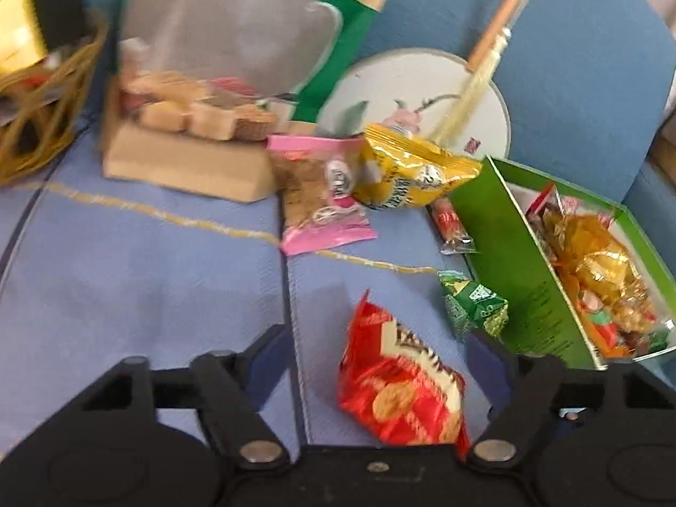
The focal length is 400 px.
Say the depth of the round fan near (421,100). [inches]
12 inches.
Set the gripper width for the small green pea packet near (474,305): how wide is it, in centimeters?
4 centimeters.
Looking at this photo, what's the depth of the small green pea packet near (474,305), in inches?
10 inches.
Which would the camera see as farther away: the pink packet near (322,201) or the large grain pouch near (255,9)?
The pink packet.
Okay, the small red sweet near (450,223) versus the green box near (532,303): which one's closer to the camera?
The green box.
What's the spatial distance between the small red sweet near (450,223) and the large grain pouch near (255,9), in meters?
0.22 meters.
